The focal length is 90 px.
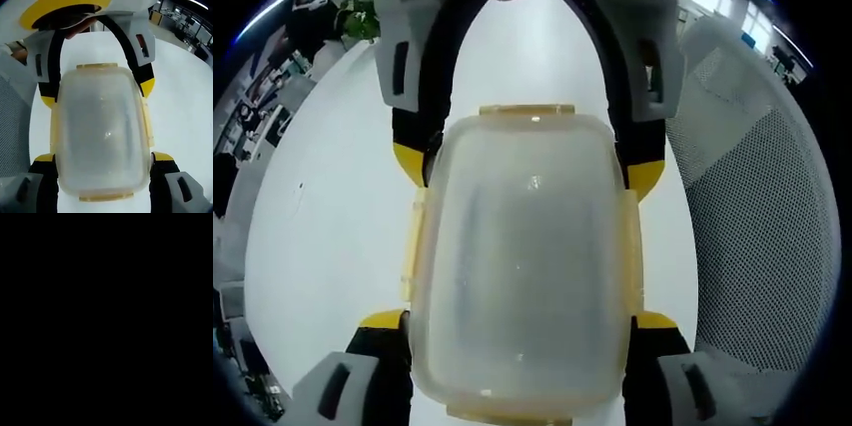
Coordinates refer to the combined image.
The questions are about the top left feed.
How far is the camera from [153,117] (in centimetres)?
18.2

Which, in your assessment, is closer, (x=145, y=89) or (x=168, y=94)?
(x=145, y=89)

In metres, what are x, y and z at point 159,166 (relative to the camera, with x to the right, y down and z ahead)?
(0.051, 0.055, 0.065)

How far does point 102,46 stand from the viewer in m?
0.265

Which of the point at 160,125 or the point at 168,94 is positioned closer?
the point at 160,125

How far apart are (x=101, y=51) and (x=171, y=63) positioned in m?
0.263

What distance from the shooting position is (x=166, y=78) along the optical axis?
0.752ft

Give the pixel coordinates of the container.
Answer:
(101, 133)

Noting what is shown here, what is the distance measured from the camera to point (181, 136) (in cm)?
16.7

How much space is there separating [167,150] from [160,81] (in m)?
0.176

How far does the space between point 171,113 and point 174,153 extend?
96 mm

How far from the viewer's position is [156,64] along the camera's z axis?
0.247 meters

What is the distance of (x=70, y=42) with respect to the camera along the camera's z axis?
276 millimetres

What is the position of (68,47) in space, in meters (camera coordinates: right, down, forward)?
(-0.132, -0.210, 0.263)

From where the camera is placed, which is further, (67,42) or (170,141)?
(67,42)

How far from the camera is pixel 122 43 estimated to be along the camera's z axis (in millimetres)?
68

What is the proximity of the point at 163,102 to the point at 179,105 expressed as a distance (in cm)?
6.5

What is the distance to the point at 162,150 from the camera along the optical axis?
15.6cm
